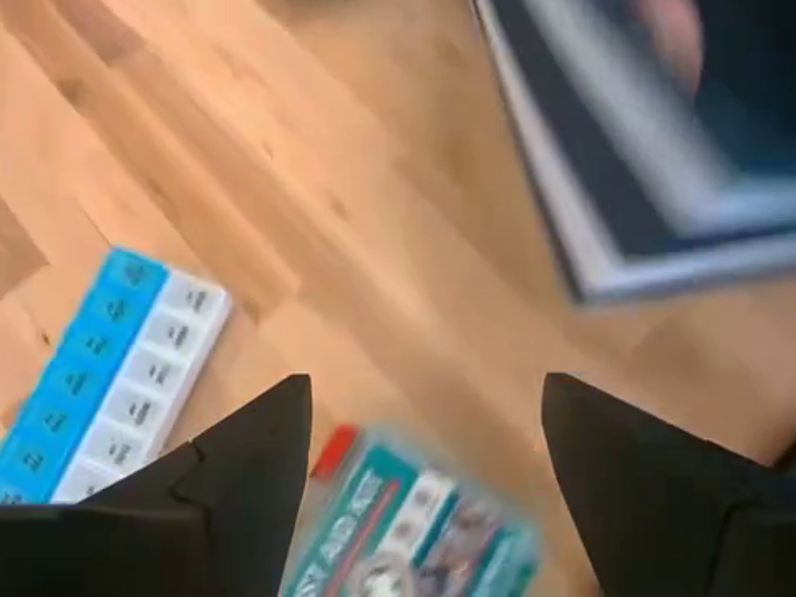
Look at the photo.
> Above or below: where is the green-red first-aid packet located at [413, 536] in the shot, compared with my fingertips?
The green-red first-aid packet located at [413, 536] appears below the fingertips in the shot.
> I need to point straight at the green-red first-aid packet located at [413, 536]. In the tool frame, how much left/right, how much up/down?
Move 0.010 meters to the right and 0.170 meters down.
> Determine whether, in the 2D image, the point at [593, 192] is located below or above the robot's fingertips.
In the 2D image, the point at [593, 192] is above the robot's fingertips.
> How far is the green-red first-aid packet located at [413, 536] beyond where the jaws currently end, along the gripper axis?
0.137 meters in the pointing direction.
